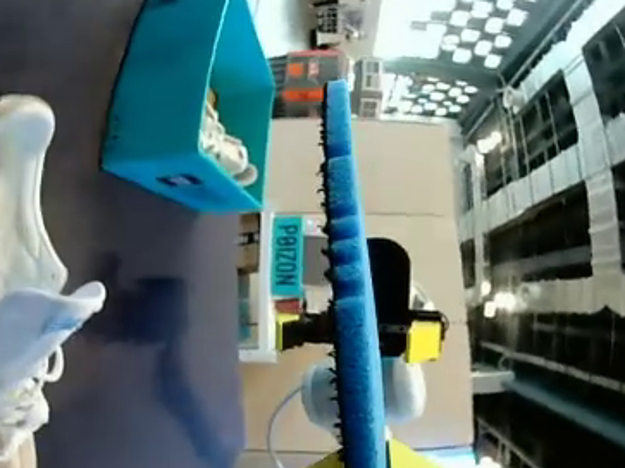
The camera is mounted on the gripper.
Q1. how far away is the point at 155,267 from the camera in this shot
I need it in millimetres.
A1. approximately 549 millimetres

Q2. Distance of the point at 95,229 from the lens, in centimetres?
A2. approximately 39.1 centimetres

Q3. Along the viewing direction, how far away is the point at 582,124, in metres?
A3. approximately 4.650 metres

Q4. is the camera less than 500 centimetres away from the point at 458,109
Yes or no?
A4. no

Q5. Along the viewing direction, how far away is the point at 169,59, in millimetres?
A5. approximately 401 millimetres

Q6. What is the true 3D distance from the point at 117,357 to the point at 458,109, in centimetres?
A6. approximately 938.1 centimetres

